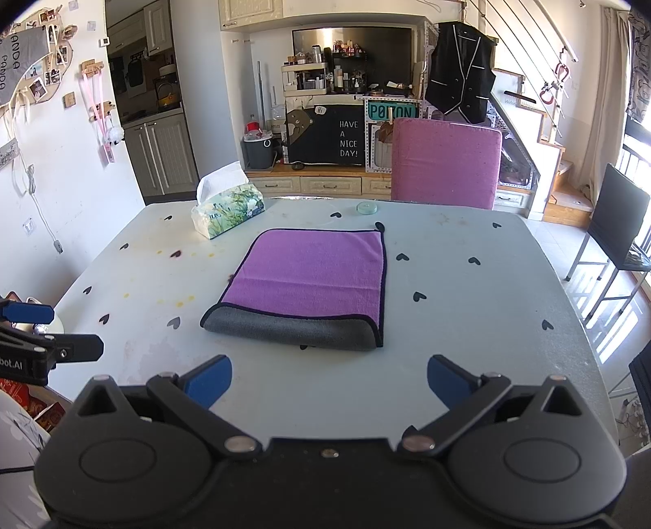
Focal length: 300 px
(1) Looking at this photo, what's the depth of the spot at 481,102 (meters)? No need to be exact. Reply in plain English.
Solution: Along the camera's viewing axis, the spot at 481,102 is 1.64 m out.
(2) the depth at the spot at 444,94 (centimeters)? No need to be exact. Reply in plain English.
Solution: In this image, the depth of the spot at 444,94 is roughly 167 cm.
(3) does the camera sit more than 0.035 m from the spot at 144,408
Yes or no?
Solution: yes
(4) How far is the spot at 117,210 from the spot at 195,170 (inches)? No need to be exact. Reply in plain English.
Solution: The distance separating the spot at 117,210 and the spot at 195,170 is roughly 56 in.
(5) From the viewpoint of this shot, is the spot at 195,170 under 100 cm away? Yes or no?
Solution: no
